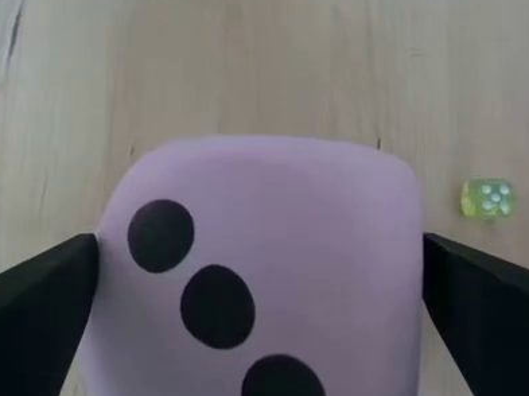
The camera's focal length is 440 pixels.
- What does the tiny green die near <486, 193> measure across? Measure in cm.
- ~1.9cm.
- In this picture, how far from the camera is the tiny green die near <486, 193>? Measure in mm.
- ~162mm.
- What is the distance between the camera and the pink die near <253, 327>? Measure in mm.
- ~98mm.
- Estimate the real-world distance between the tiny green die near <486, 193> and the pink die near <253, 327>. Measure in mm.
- ~116mm.
